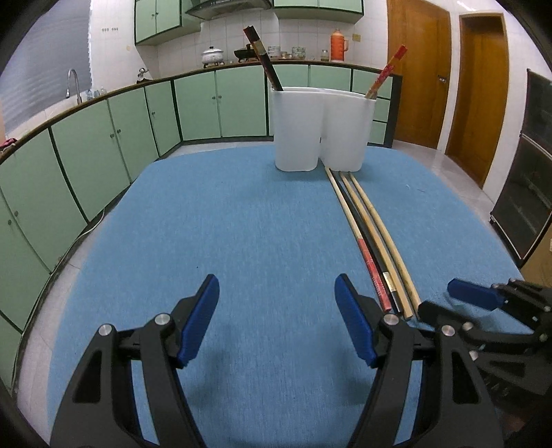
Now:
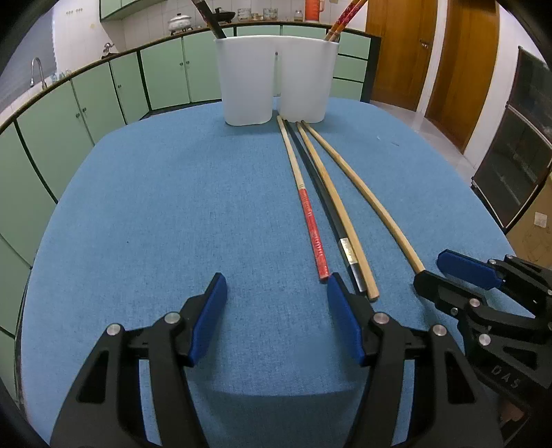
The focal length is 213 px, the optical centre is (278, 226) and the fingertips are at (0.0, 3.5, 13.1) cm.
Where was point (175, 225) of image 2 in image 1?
[245, 257]
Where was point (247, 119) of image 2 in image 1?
[297, 166]
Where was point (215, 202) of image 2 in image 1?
[280, 240]
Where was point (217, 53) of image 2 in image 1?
[274, 104]
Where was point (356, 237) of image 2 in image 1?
[394, 271]
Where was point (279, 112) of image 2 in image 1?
[323, 160]
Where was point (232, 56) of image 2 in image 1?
[288, 109]
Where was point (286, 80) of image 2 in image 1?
[332, 132]
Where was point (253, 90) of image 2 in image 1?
[305, 141]
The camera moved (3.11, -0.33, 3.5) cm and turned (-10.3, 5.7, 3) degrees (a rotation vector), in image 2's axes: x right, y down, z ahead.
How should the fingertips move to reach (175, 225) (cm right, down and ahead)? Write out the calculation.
In image 1: (245, 257)
Lens distortion: too large to triangulate
Depth ≈ 14.4 cm
Right of the camera ≈ -7.6 cm
Down from the camera ≈ -0.1 cm
From the fingertips = (right, down, depth) - fingertips = (-7.6, -0.1, 14.4) - (0.0, 3.5, 13.1) = (-7.6, -3.6, 1.3) cm
If I closed now, would that point be between the fingertips? no
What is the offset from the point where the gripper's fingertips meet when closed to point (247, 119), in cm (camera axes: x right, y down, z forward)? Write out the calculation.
In image 1: (297, 166)
Lens distortion: too large to triangulate
Depth ≈ 24.3 cm
Right of the camera ≈ -3.9 cm
Down from the camera ≈ -13.7 cm
From the fingertips = (right, down, depth) - fingertips = (-3.9, -13.7, 24.3) - (0.0, 3.5, 13.1) = (-3.9, -17.2, 11.2) cm
If I closed now, would that point be between the fingertips? no
